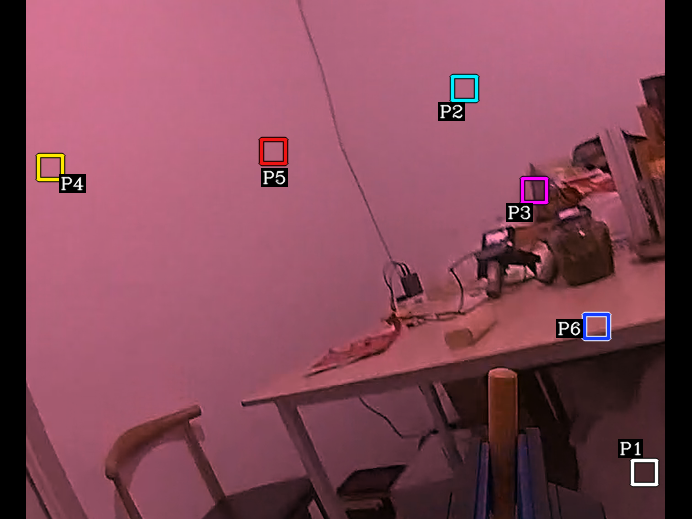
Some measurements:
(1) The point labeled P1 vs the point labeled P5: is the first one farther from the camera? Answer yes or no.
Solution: no
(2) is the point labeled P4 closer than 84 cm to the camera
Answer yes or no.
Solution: no
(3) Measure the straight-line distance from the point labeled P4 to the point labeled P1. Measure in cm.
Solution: About 177 cm, straight-line.
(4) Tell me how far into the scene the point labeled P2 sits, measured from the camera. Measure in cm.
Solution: Approximately 215 cm.
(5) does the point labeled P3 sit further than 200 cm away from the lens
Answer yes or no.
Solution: no
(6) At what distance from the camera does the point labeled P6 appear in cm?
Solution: It's 72 cm away.
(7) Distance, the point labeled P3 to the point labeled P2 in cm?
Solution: It's about 67 cm.
